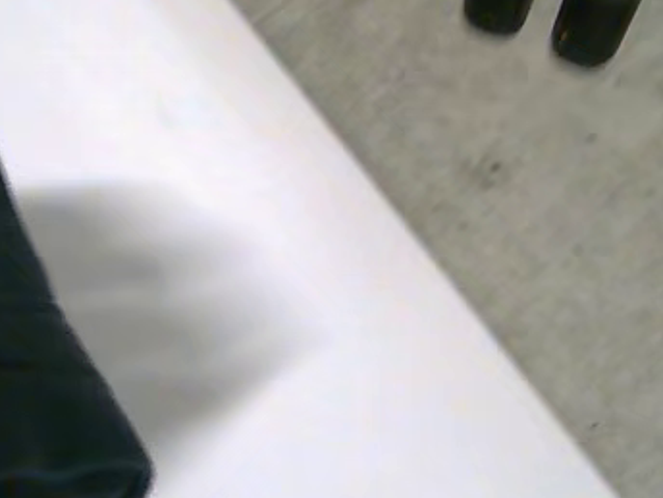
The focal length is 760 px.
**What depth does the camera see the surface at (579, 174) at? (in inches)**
21.3 in

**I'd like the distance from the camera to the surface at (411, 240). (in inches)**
22.1 in

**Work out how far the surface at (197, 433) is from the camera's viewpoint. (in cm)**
21.8 cm

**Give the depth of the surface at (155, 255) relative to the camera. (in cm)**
26.4 cm

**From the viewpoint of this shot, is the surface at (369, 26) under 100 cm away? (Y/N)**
Y

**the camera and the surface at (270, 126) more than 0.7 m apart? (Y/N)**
N

